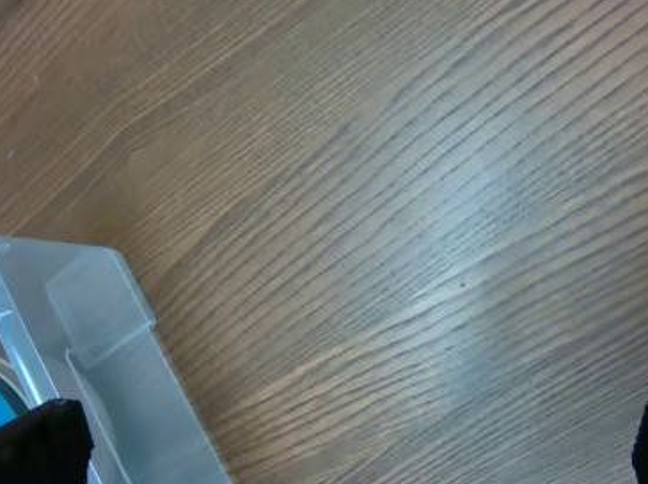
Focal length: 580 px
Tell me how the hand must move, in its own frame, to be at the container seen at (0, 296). 0.188 m left; 0.091 m down; 0.186 m forward.
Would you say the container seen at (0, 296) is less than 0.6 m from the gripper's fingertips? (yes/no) Yes.
